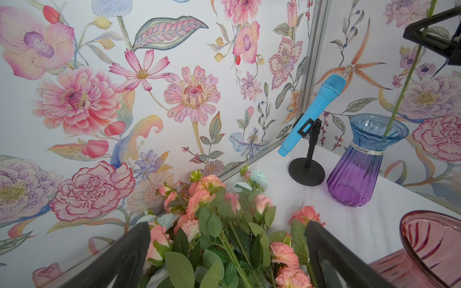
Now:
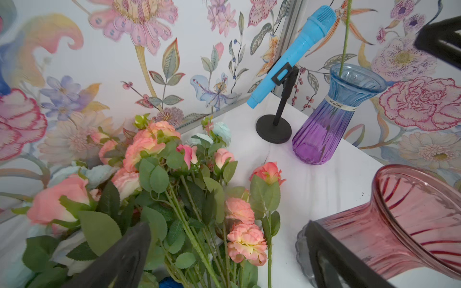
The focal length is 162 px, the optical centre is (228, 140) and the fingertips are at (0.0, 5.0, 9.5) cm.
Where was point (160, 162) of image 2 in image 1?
[213, 211]
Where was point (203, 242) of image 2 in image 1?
[254, 286]
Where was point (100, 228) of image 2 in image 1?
[179, 266]
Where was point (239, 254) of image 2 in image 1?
out of view
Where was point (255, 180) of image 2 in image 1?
[295, 224]
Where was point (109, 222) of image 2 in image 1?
[185, 261]
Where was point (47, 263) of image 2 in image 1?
out of view
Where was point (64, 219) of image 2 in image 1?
[155, 258]
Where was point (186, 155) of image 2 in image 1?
[232, 203]
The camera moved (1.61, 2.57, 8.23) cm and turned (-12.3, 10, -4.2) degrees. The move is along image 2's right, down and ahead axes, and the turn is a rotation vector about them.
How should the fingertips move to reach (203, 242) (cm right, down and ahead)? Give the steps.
In image 1: (254, 286)
Lens distortion: small
Without the rotation = (254, 286) rotated by (12.3, -10, 4.2) degrees = (216, 232)
Parallax in x = 216 − 203 = 13 px
Pixels from centre = 216 − 228 = -12 px
Depth = (focal length × move right − pixels from centre × move ahead) / parallax = (162 × 1.61 − (-12) × 8.23) / 13 = (260.82 − (-98.76)) / 13 = 359.58 / 13 = 27.7 cm
Right of the camera ≈ -4.2 cm
Down from the camera ≈ 16.5 cm
Offset = (right, down, depth) − fingertips = (-4.2, 16.5, 27.7) − (0.0, 5.0, 9.5) = (-4.2, 11.5, 18.2) cm
Between the fingers? no
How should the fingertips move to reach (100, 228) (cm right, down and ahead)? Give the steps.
In image 1: (179, 266)
Lens distortion: small
Without the rotation = (179, 266) rotated by (12.3, -10, 4.2) degrees = (147, 219)
Parallax in x = 147 − 100 = 47 px
Pixels from centre = 147 − 228 = -81 px
Depth = (focal length × move right − pixels from centre × move ahead) / parallax = (162 × 1.61 − (-81) × 8.23) / 47 = (260.82 − (-666.63)) / 47 = 927.45 / 47 = 19.7 cm
Right of the camera ≈ -15.6 cm
Down from the camera ≈ 10.1 cm
Offset = (right, down, depth) − fingertips = (-15.6, 10.1, 19.7) − (0.0, 5.0, 9.5) = (-15.6, 5.1, 10.2) cm
Between the fingers? no
